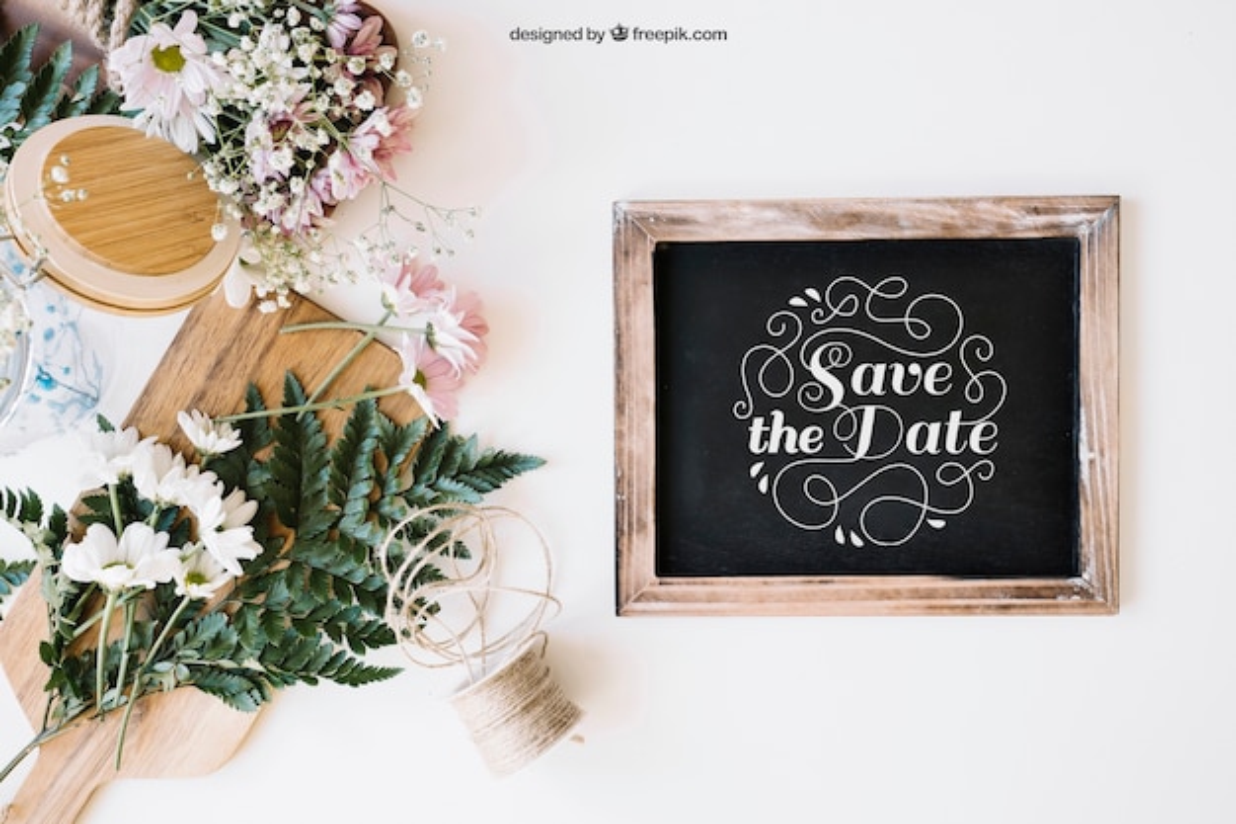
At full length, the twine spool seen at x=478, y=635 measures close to 13 centimeters.
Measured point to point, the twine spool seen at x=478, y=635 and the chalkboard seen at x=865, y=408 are 23 centimeters apart.
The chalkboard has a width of 25 centimeters.
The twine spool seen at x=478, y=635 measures 7 centimeters across.
